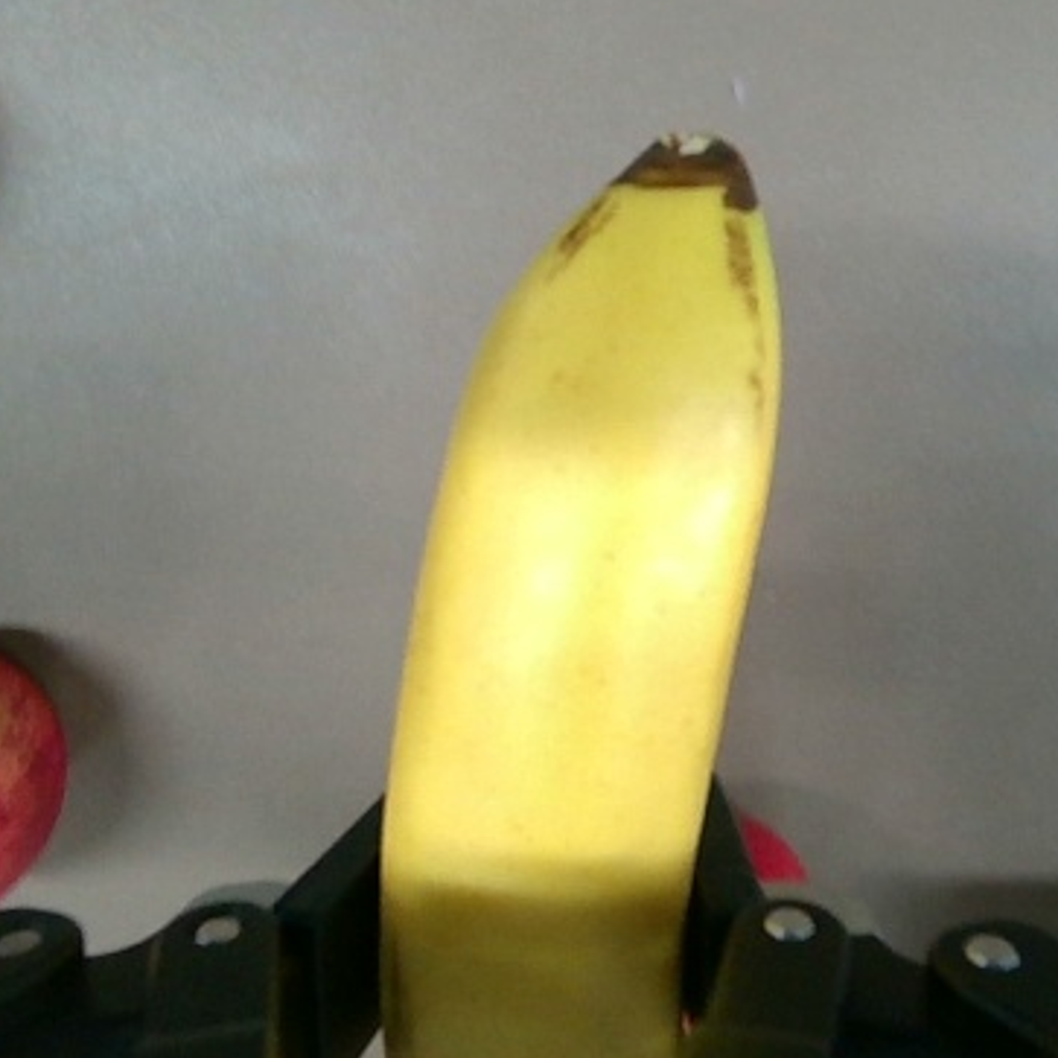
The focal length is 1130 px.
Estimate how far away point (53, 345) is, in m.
0.297
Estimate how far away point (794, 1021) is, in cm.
9.5
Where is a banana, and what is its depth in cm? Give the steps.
Position in the image: (607, 461)
Opposite edges: (416, 610), (729, 662)
Span in pixels = sqrt((729 - 416)^2 + (662 - 610)^2) = 317 px
Physical span: about 3.6 cm
Depth = focal length * physical span / span in pixels = 1130 * 3.6 / 317 = 12.8 cm
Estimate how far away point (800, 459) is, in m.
0.304
